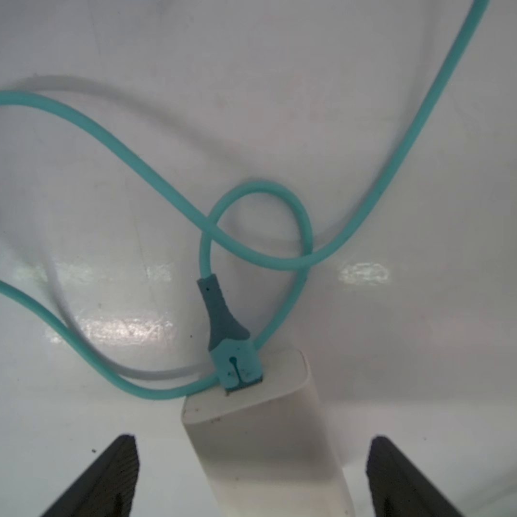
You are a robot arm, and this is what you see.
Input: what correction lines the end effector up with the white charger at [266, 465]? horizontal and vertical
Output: Right 0.4cm, then down 1.1cm
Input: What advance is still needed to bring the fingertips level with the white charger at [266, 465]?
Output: 0.6cm
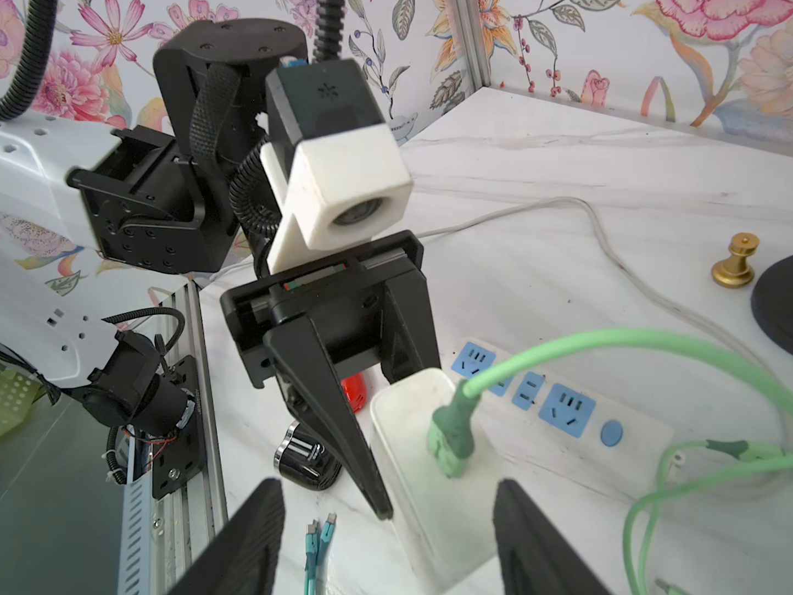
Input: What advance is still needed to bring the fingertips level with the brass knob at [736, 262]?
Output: 24.4cm
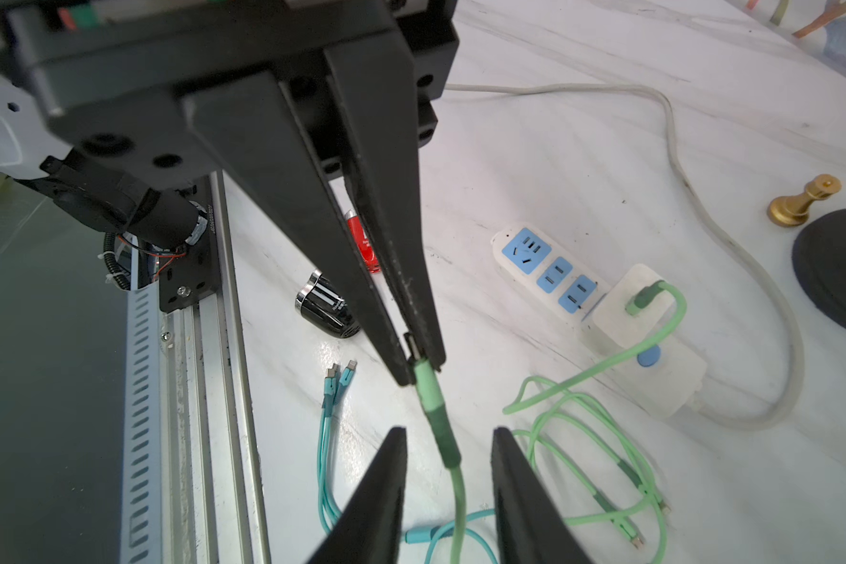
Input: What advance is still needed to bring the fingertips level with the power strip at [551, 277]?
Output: 19.1cm
